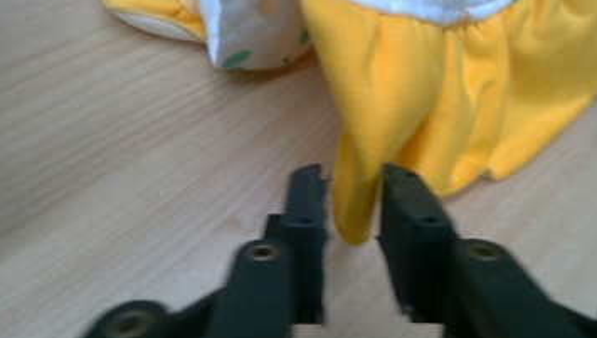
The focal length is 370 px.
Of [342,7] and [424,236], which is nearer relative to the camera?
[424,236]

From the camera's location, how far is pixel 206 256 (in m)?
0.138

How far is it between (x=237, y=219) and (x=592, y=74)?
19.3 cm

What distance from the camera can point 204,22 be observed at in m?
0.177

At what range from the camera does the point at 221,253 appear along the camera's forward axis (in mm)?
139

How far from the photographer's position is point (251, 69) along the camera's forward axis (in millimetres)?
173

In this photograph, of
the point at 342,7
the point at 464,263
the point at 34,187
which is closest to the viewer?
the point at 464,263

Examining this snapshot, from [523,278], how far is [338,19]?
0.073m

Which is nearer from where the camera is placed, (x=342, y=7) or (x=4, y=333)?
(x=342, y=7)

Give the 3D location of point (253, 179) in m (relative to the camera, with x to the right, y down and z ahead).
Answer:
(-0.019, 0.004, 0.155)

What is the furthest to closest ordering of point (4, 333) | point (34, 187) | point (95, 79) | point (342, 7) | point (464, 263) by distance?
1. point (95, 79)
2. point (34, 187)
3. point (4, 333)
4. point (342, 7)
5. point (464, 263)

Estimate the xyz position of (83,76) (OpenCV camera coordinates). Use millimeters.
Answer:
(-99, -43, 172)

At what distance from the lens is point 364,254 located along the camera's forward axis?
142 mm

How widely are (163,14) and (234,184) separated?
0.099 metres

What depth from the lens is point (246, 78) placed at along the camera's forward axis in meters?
0.180

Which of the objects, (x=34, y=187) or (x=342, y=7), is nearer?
(x=342, y=7)

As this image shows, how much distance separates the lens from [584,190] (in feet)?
0.542

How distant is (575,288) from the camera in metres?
0.142

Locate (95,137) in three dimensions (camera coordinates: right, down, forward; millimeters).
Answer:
(-86, -14, 158)

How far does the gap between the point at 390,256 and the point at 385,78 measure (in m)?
0.047

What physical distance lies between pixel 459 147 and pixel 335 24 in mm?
78

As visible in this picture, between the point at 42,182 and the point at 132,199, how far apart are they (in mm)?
35

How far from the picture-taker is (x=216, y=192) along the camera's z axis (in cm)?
15.0
